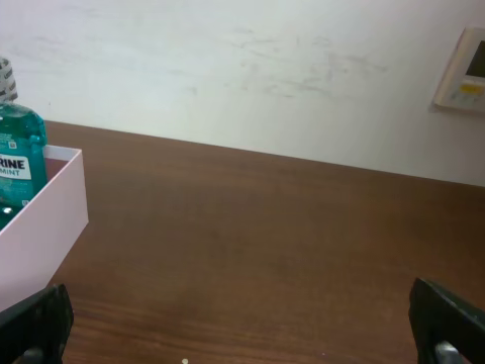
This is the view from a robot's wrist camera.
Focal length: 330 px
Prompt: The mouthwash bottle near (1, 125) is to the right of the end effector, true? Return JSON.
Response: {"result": false}

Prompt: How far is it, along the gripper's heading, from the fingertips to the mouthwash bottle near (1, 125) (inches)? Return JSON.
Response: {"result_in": 8.0}

